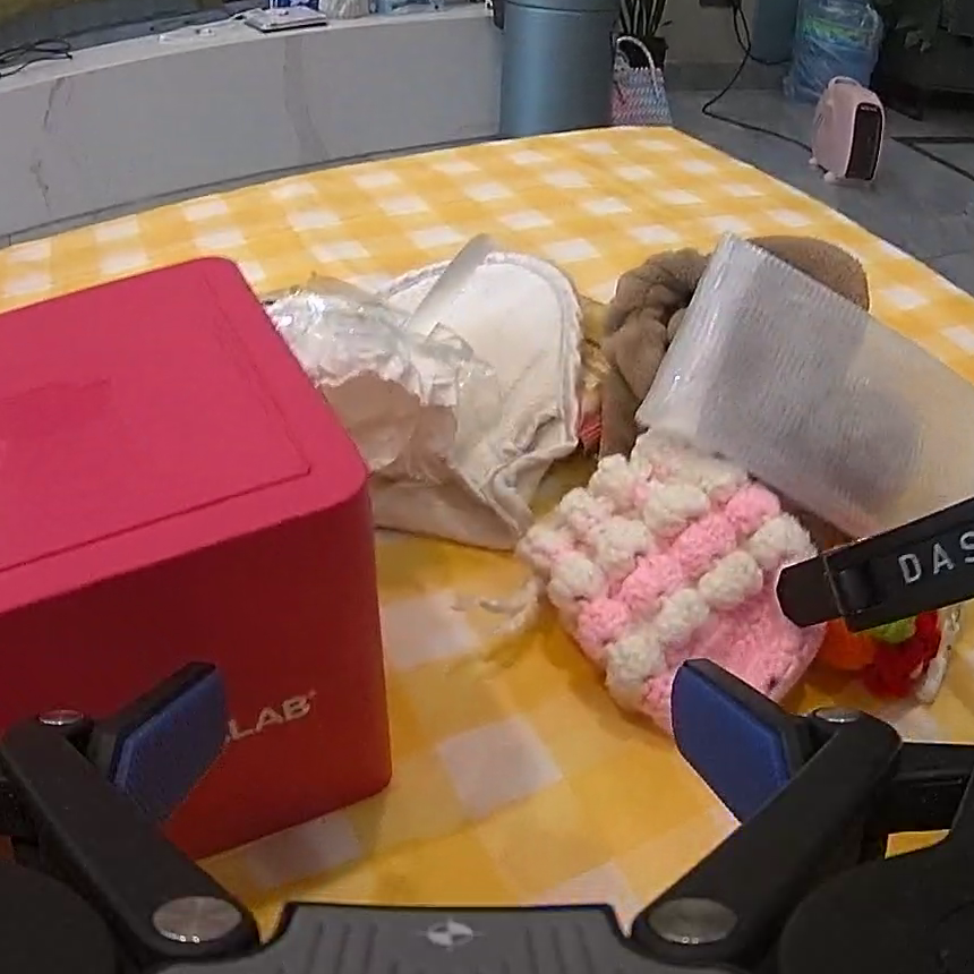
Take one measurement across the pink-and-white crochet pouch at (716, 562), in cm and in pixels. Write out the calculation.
True span ≈ 7.6 cm
Endpoints: (583, 653), (789, 513)
Span in the image = √((789 − 583)² + (653 − 513)²) = 249 px
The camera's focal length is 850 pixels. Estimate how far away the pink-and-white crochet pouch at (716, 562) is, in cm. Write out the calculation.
Distance from the camera = focal length × true span ÷ span in the image = 850 × 7.6 ÷ 249 = 25.9 cm
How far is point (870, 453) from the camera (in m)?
0.260
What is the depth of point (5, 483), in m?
0.155
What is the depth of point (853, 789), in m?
0.079
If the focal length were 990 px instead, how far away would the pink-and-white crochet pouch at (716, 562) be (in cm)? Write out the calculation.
Distance from the camera = focal length × true span ÷ span in the image = 990 × 7.6 ÷ 249 = 30.2 cm
